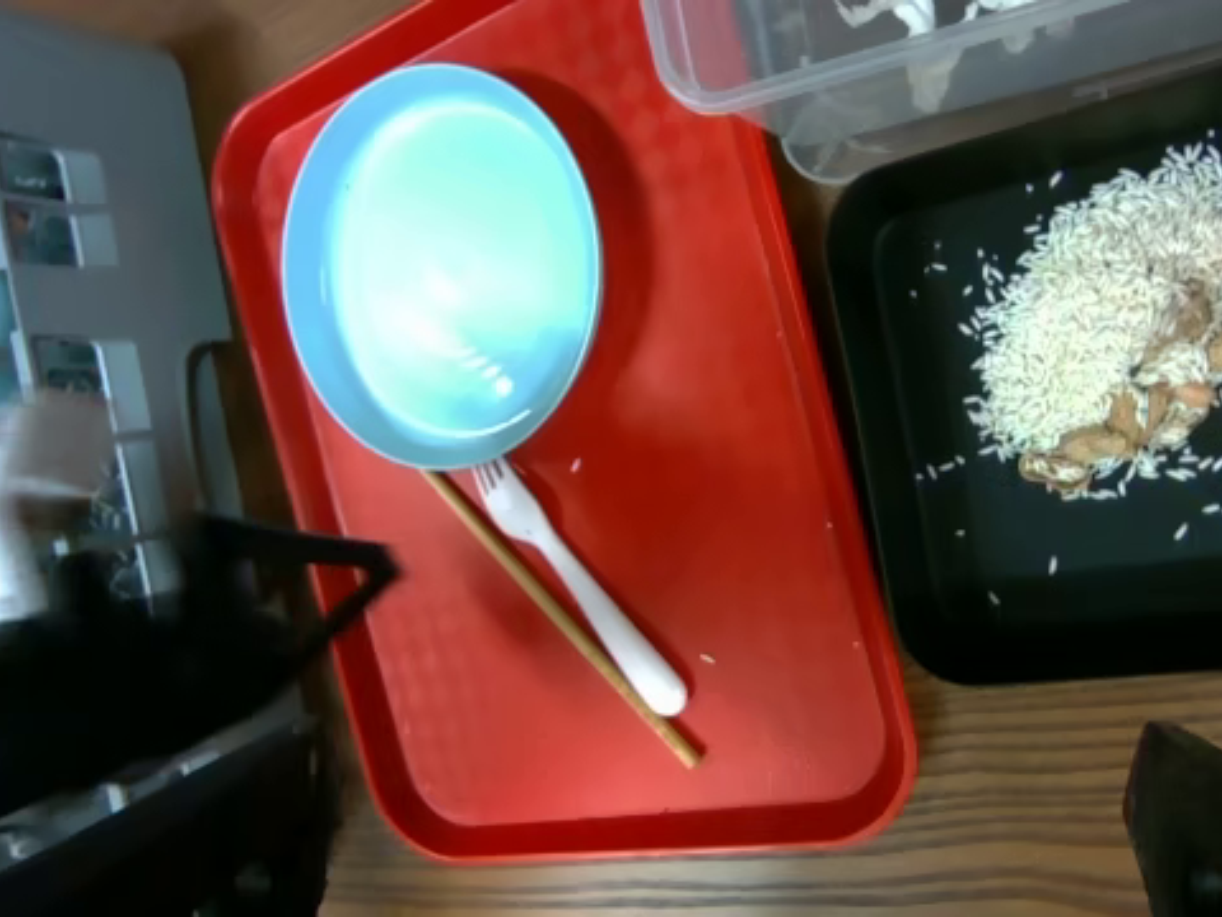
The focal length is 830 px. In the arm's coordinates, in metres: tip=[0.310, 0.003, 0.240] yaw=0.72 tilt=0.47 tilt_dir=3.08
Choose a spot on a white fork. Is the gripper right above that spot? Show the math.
White fork: pixel (518, 513)
Spot straight below the gripper: (947, 486)
Error right in the picture ≈ -0.198 m
Error up in the picture ≈ -0.024 m
Picture right, in the arm's axes = (cos(yaw), sin(yaw)) = (cos(0.72), sin(0.72)) = (0.752, 0.659)
Picture up, in the arm's axes = (-sin(yaw), cos(yaw)) = (-0.659, 0.752)
Move = error right × picture right + error up × picture up = -0.198 × (0.752, 0.659) + (-0.024) × (-0.659, 0.752) = (-0.133, -0.149) m
New position = tip + move = (0.310, 0.003) + (-0.133, -0.149) = (0.177, -0.146) m
Distance to move = √((-0.133)² + (-0.149)²) = 0.200 m
Lined up (within 0.02 m)? 0.200 ≥ 0.02, so no
